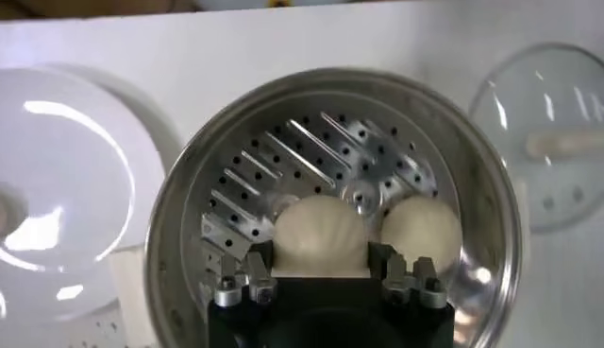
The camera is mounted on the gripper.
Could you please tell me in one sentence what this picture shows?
A black gripper is positioned over a metal steamer pot holding two pale, rounded buns, with a white plate on the left and a clear lid on the right.
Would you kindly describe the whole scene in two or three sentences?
A round metal pot with a perforated steamer tray sits on a white surface, and two cream-coloured, bun-like items rest inside it. A shiny white plate is partly visible on the left, and a transparent lid with a pale handle lies on the right. A black gripper with metal fittings reaches in from the bottom of the picture, at the nearer-looking bun.
ok so the point at (566,286) and the bun at (319,236), which one is further away from the camera in this shot
The point at (566,286).
What's the z-distance of the point at (328,85) from the camera? I need it in mm.
264 mm.
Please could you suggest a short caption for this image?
Gripper reaching for buns in a steamer
